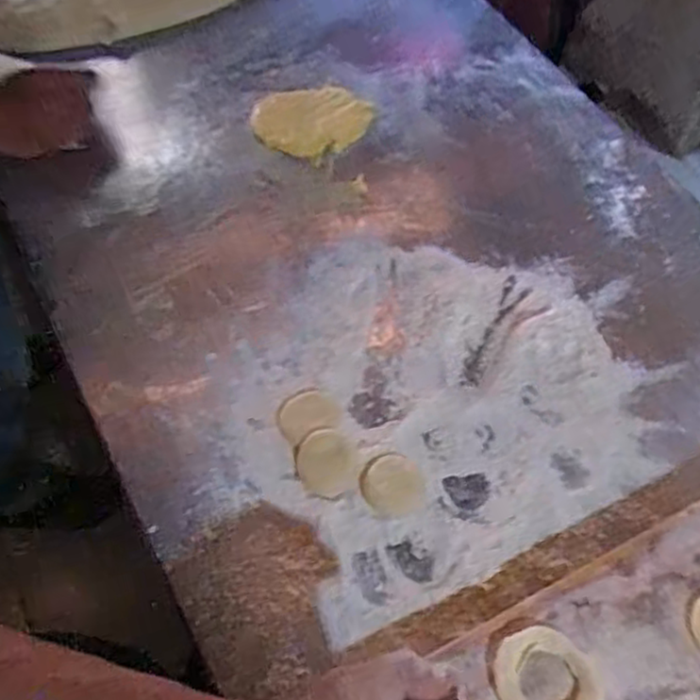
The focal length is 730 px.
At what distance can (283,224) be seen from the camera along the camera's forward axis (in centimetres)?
73.2

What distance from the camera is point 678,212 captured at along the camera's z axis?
76.2cm

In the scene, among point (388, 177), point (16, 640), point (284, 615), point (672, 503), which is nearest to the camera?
point (16, 640)

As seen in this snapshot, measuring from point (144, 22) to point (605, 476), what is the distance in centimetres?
77.2

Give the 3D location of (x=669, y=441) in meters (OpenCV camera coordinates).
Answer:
(0.276, 0.079, 0.626)

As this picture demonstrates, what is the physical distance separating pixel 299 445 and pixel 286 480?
0.099 ft

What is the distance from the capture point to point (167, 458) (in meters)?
0.60

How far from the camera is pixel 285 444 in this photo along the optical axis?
59.7 cm

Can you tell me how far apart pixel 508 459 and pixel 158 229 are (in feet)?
1.35

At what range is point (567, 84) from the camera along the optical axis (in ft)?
2.87

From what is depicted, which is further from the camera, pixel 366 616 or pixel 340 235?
pixel 340 235

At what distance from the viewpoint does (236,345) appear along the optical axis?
0.65m

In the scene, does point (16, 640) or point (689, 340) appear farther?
point (689, 340)

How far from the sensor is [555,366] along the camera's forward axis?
0.65 metres

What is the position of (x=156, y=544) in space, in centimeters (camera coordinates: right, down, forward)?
(-15.0, 15.0, 56.0)

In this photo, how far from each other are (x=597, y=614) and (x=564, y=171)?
472 millimetres

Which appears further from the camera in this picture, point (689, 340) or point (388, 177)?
point (388, 177)

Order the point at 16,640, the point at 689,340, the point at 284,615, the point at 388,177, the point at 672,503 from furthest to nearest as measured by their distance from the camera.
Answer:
the point at 388,177, the point at 689,340, the point at 672,503, the point at 284,615, the point at 16,640

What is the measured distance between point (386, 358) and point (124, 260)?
279mm

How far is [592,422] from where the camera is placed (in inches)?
24.71

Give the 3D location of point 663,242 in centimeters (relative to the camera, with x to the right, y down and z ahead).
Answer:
(32.2, -11.0, 74.5)

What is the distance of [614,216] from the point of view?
0.76 metres

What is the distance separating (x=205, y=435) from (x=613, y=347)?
1.239 feet
